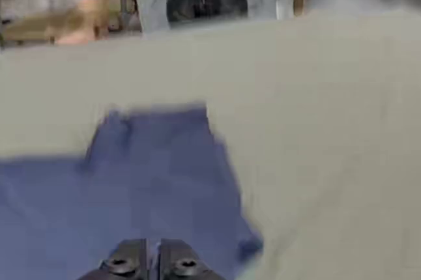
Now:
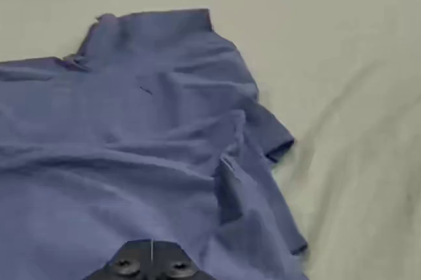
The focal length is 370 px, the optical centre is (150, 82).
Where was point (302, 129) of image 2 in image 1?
[277, 231]
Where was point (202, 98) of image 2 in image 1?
[190, 202]
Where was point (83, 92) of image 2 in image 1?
[89, 191]
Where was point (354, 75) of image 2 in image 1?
[338, 167]
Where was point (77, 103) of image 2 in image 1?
[84, 203]
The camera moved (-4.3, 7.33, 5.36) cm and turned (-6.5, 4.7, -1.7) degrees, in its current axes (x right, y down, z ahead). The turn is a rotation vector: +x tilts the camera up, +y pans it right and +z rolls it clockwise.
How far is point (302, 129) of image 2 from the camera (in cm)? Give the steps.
Match in image 1: (277, 231)
Lens distortion: too large to triangulate
Depth by eye ~ 33.2 cm
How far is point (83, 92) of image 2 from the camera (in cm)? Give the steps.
Match in image 1: (89, 191)
Lens distortion: too large to triangulate
Depth by eye ~ 40.3 cm
